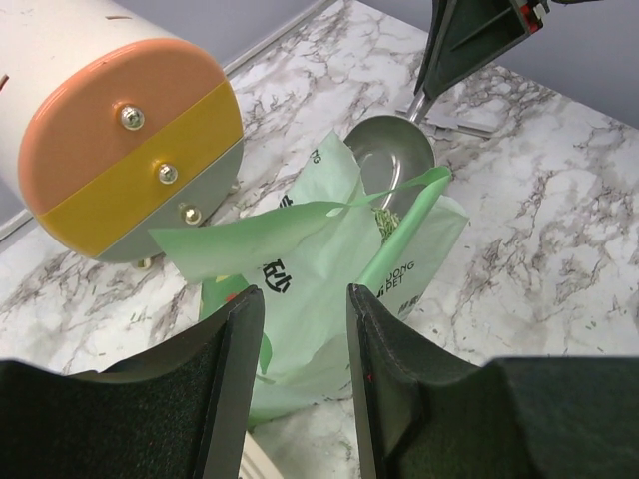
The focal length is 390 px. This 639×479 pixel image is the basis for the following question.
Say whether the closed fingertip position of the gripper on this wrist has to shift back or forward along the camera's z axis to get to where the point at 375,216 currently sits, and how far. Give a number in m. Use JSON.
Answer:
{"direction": "forward", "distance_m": 0.104}

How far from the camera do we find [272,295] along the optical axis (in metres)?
0.302

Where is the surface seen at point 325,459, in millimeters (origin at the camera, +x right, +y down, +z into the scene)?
(3, 217, 393)

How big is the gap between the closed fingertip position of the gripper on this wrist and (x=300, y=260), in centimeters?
13.6

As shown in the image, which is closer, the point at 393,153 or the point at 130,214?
the point at 393,153

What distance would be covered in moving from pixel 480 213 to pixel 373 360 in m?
0.484

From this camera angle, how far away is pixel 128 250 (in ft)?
1.412

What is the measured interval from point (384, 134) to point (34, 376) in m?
0.306

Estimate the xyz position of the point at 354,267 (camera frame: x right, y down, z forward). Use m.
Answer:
(0.021, 0.015, 0.258)

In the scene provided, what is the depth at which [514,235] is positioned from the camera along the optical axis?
50.3cm

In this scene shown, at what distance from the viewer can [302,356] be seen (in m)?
0.257

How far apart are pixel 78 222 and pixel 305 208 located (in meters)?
0.232

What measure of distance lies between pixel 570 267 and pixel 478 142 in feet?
0.717

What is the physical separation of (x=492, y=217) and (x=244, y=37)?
51.5cm

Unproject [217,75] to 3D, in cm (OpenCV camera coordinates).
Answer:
(-10.7, -17.0, 39.1)

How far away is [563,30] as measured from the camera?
591 mm

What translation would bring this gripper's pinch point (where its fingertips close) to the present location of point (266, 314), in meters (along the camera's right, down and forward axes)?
(-0.036, 0.035, 0.150)

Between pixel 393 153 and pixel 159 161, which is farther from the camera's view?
pixel 159 161

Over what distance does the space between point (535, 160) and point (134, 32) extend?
52.3cm

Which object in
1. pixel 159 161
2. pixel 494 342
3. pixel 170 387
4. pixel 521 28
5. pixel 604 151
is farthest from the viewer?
pixel 604 151

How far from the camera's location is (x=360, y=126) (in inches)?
12.25

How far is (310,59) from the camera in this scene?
2.217 ft

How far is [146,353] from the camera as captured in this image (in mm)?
83

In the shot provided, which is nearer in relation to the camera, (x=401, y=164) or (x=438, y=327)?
(x=401, y=164)

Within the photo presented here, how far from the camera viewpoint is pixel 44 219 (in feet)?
1.098

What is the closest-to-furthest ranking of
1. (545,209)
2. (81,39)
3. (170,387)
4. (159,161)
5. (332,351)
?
(170,387) < (332,351) < (81,39) < (159,161) < (545,209)

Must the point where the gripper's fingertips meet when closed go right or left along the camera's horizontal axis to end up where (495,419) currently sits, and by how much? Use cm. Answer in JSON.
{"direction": "right", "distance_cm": 2.2}
